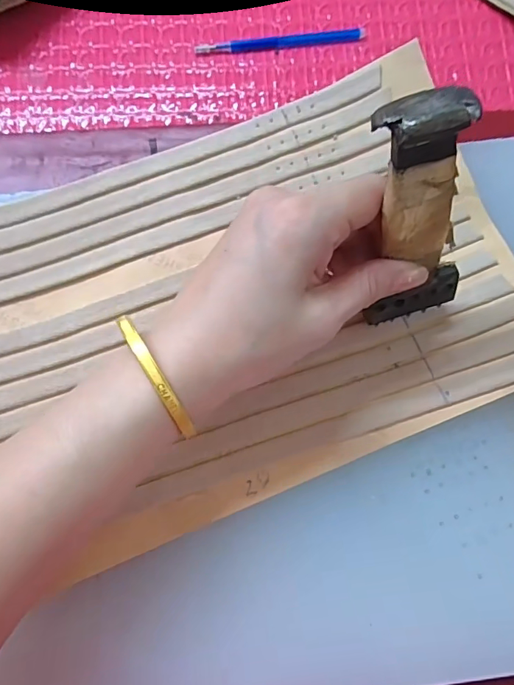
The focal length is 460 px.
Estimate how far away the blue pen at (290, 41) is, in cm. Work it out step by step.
Opposite edges: (195, 51), (365, 34)
Actual size across the view ≈ 11.4 cm
Apparent size = √((365 − 195)² + (51 − 34)²) = 171 px
Depth = focal length × actual size ÷ apparent size = 460 × 11.4 ÷ 171 = 30.7 cm
